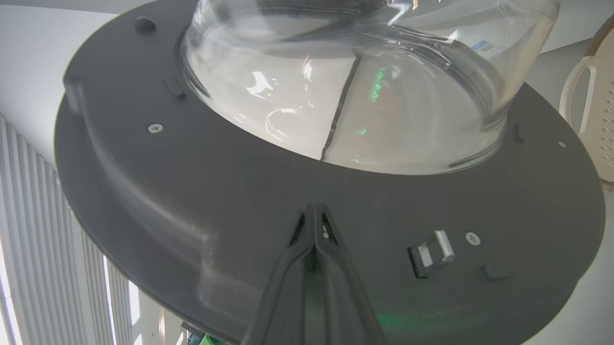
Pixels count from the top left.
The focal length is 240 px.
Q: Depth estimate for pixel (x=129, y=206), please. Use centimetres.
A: Pixel (x=129, y=206) sits about 11.0 cm away.
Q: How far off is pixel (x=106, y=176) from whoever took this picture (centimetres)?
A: 11.5 cm or so.
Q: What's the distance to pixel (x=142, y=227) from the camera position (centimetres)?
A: I'd say 10.8 cm.
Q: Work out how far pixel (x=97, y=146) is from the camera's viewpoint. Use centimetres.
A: It's roughly 11.9 cm from the lens.
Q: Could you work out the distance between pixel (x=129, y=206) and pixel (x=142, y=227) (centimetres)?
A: Roughly 1.2 cm in a straight line.
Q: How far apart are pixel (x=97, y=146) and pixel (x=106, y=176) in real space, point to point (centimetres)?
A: Close to 1.8 cm.
